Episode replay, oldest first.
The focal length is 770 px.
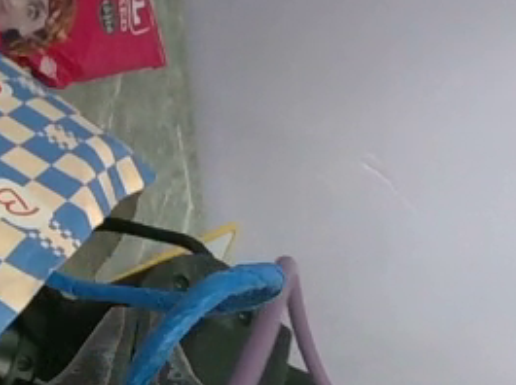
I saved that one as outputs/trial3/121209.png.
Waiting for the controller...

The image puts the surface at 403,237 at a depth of 90.1cm.
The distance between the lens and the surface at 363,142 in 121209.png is 90.2cm.
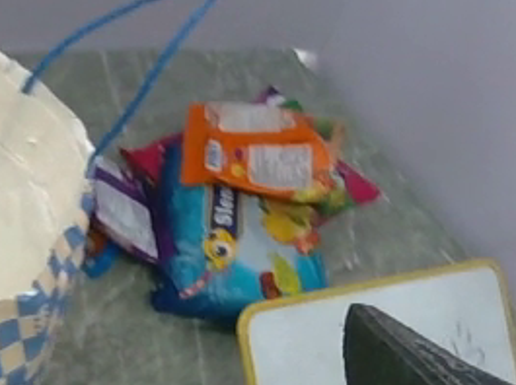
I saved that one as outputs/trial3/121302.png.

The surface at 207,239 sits 69.6cm from the camera.
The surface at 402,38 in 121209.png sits 86.7cm from the camera.
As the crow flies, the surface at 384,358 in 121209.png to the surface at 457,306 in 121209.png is 11.0cm.
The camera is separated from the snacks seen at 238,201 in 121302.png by 73.3cm.
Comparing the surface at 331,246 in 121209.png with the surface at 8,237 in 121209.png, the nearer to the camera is the surface at 8,237 in 121209.png.
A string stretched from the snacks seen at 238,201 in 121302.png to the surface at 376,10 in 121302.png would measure 48.7cm.
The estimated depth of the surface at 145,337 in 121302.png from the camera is 66.2cm.
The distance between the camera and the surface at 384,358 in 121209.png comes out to 93.3cm.
